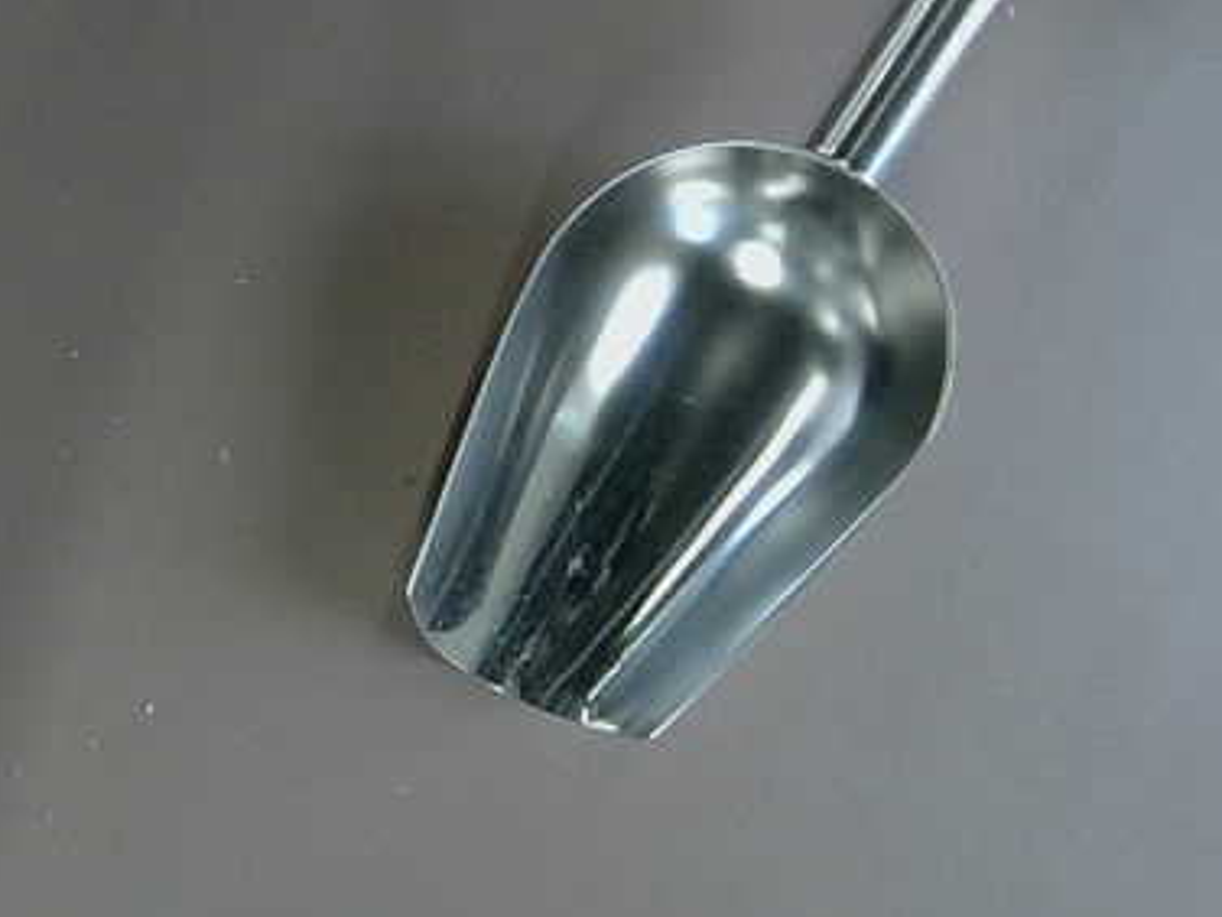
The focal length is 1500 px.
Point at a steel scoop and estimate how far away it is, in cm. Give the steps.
Location: (719, 375)
Edge pixels: (677, 153), (950, 368)
Apparent size = √((950 − 677)² + (368 − 153)²) = 347 px
Actual size ≈ 7.8 cm
Distance = focal length × actual size / apparent size = 1500 × 7.8 / 347 = 33.7 cm
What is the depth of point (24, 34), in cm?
36.0
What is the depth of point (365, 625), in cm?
36.9
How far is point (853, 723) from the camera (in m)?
0.378
